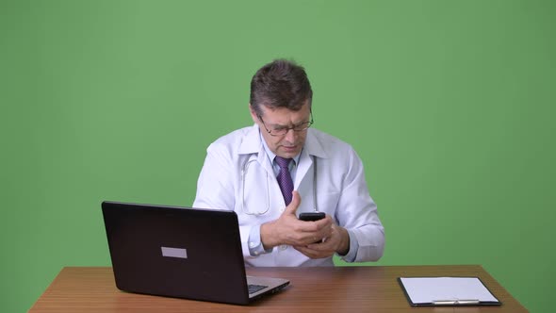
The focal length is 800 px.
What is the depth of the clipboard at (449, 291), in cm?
253.1
